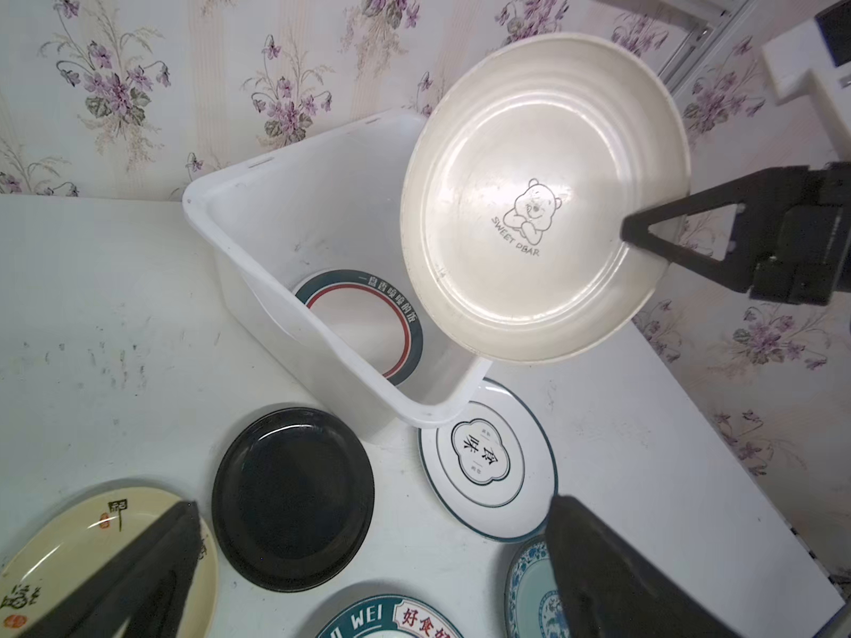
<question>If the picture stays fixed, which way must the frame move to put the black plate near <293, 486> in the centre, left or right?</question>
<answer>Left</answer>
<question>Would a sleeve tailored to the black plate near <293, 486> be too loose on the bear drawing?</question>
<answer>Yes</answer>
